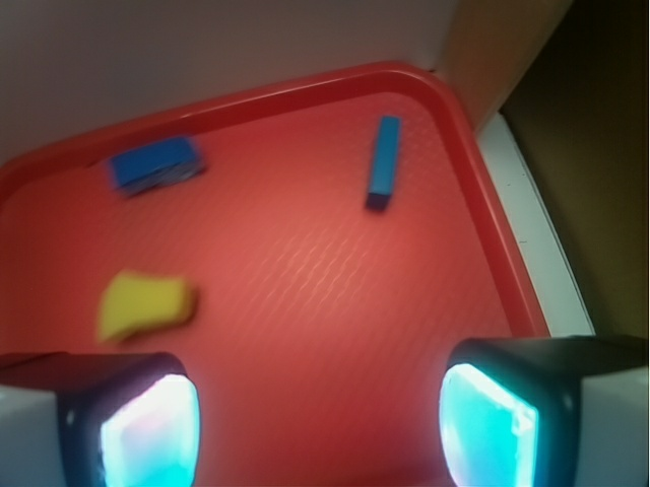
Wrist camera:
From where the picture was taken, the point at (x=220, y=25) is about 218 mm away.
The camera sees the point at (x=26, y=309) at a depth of 244 mm.
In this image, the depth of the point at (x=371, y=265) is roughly 241 mm.
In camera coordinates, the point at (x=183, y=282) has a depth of 219 mm.
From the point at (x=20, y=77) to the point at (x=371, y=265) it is 279 mm.
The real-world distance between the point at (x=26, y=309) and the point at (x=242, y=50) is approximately 258 mm.
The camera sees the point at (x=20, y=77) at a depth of 208 mm.
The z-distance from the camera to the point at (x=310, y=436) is 214 mm.
